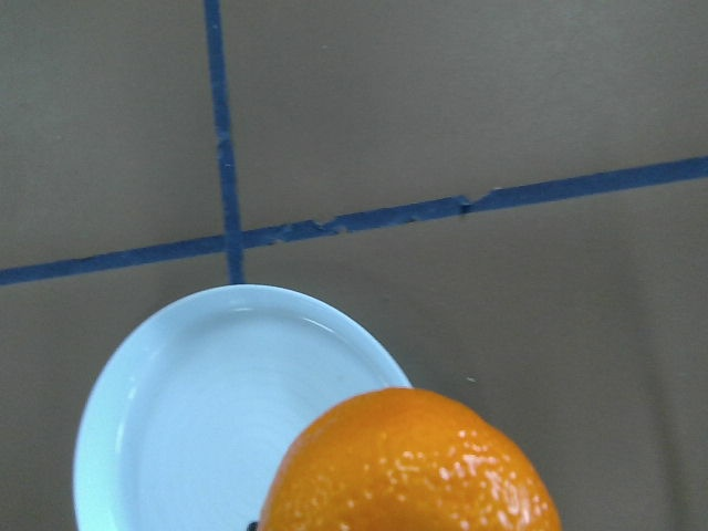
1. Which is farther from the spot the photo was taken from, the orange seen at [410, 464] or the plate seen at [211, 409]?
Looking at the orange seen at [410, 464] and the plate seen at [211, 409], the one further back is the plate.
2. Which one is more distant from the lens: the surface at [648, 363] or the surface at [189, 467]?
From the camera's viewpoint, the farther of the surface at [648, 363] and the surface at [189, 467] is the surface at [189, 467].
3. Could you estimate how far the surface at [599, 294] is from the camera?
From the viewpoint of this photo, the surface at [599, 294] is 24.0 cm away.
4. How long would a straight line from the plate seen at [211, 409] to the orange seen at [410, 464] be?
The distance separating the plate seen at [211, 409] and the orange seen at [410, 464] is roughly 19.6 cm.
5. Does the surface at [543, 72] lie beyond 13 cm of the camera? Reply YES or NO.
YES
